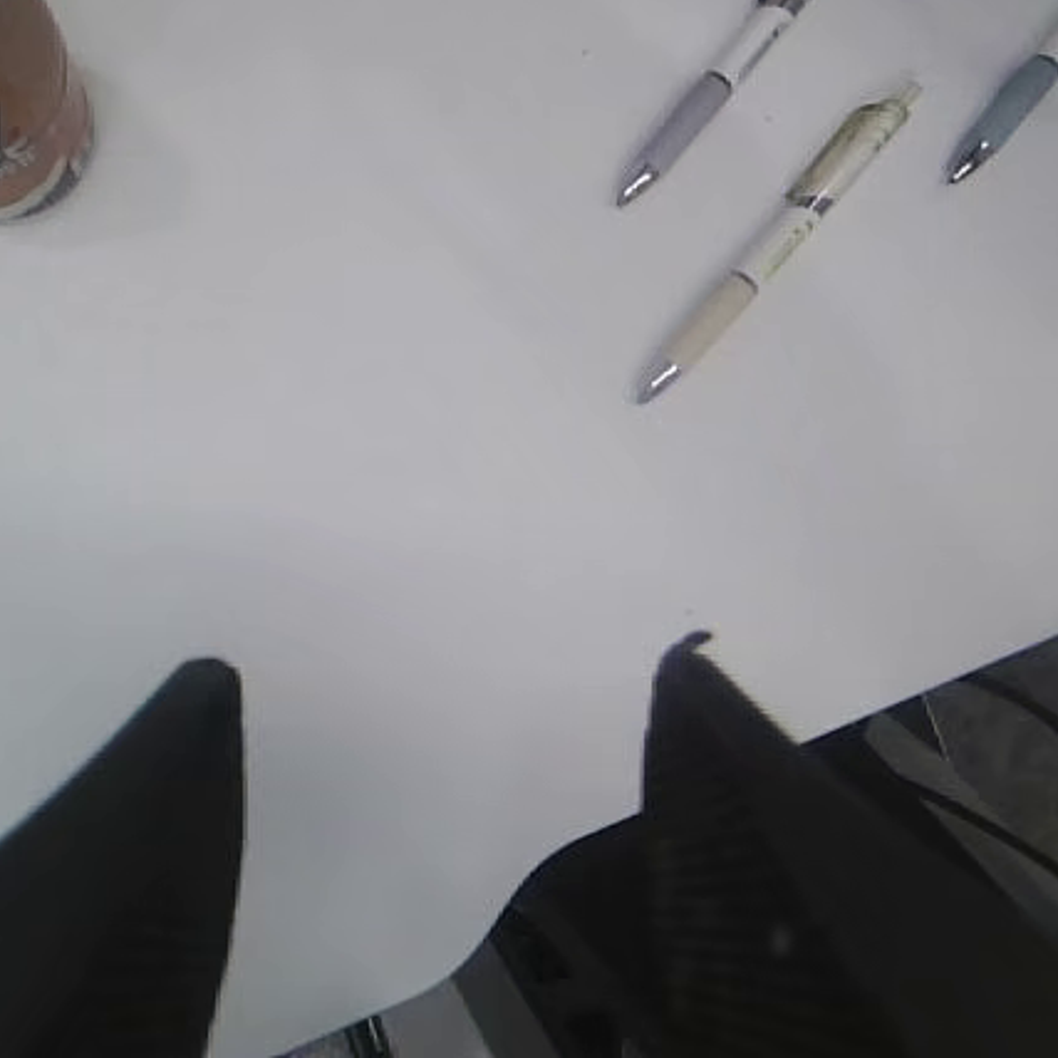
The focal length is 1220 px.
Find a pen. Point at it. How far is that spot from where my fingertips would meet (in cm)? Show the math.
Where the fingertips would meet: pixel (447, 744), depth ≈ 12.0 cm
Pen: pixel (873, 127), depth ≈ 41.9 cm
Forward = object depth - fingertip depth = 41.9 - 12.0 = 29.9 cm
Right of the fingertips ≈ 15.1 cm
Down from the fingertips ≈ -13.3 cm
Total distance = sqrt(forward^2 + right^2 + down^2) = sqrt(29.9^2 + 15.1^2 + (-13.3)^2) = 36.0 cm
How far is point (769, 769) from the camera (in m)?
0.094
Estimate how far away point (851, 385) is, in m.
0.420
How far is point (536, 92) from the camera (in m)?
0.415
